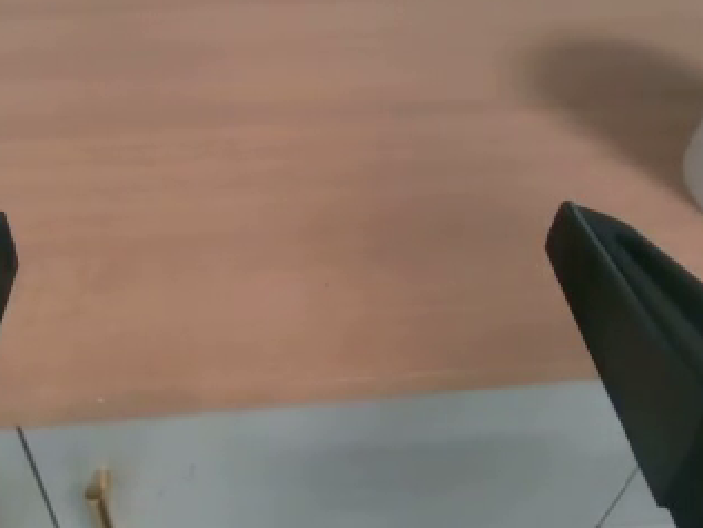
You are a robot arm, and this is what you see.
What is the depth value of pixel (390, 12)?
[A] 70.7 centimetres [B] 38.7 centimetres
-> [A]
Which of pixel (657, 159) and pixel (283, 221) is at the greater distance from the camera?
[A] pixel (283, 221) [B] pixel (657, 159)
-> [B]
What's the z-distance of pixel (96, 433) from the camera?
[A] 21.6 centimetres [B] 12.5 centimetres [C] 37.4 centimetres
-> [C]
